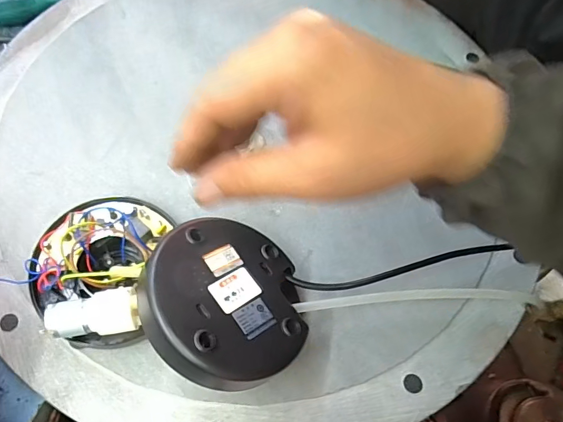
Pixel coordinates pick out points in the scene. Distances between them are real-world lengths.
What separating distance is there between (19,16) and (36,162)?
9.32 inches

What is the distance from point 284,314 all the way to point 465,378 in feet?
0.57

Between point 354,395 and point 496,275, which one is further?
point 496,275

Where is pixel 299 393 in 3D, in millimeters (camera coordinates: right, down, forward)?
(14, 154, 348)

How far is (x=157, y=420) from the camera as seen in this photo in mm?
325

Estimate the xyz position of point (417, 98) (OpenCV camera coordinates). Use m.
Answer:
(0.057, -0.047, 0.194)

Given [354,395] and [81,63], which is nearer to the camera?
[354,395]

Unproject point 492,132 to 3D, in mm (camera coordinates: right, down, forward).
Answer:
(92, -33, 203)

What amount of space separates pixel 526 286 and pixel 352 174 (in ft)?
1.03

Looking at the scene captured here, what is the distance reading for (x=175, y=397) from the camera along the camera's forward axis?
0.34m

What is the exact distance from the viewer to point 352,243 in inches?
16.48

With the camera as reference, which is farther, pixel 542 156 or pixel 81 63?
pixel 81 63

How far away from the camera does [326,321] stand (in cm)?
37.8

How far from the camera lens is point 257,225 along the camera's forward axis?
0.41m

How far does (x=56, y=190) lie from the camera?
0.41 metres

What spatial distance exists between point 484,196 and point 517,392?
1.03m

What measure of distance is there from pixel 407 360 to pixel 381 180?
23.4 cm

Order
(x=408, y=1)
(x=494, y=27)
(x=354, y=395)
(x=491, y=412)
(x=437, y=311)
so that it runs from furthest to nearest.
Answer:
(x=491, y=412), (x=408, y=1), (x=494, y=27), (x=437, y=311), (x=354, y=395)

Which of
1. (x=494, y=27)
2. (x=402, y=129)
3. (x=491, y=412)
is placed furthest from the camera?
(x=491, y=412)

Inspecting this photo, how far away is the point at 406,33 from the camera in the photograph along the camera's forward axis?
55.3 cm

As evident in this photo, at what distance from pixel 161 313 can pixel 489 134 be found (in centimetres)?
21.5

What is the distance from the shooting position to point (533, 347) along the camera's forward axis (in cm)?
126.0

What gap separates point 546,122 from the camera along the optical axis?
0.20 metres
